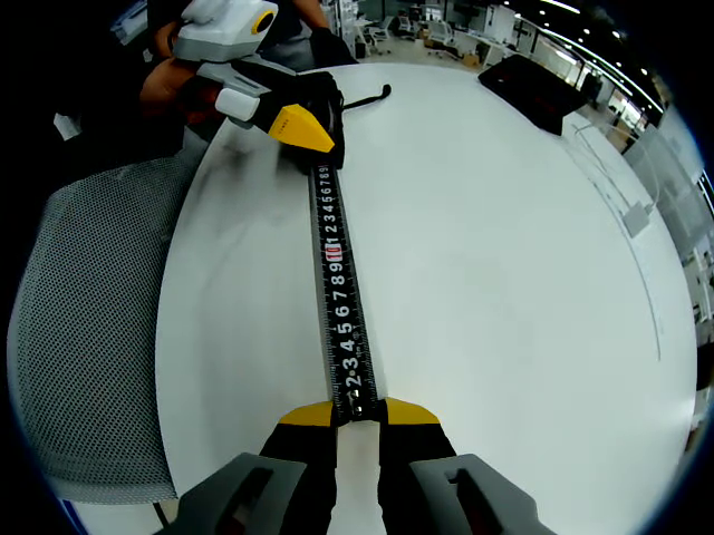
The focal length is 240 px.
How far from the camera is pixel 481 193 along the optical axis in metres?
0.182

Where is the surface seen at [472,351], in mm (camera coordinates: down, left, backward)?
(44, -71, -134)

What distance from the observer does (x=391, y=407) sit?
94 mm

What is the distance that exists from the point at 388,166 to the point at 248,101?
0.454 ft

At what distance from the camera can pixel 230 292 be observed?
0.530 feet

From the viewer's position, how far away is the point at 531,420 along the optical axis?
0.110 meters

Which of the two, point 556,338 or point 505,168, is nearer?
point 556,338

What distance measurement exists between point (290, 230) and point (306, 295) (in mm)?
59

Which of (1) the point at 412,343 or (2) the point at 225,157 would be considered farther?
(2) the point at 225,157

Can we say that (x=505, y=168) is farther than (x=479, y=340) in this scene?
Yes

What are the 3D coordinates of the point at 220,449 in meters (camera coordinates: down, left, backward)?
(0.119, 0.099, -0.115)

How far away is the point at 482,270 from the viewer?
0.505ft

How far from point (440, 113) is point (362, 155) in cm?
14.8

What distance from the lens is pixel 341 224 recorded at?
6.45 inches

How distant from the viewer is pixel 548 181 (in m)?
0.187

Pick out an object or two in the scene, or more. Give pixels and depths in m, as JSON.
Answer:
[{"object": "blade", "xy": [331, 269], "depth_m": 0.144}]

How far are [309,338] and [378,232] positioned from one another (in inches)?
3.57

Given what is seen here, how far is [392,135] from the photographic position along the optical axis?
22.2 cm
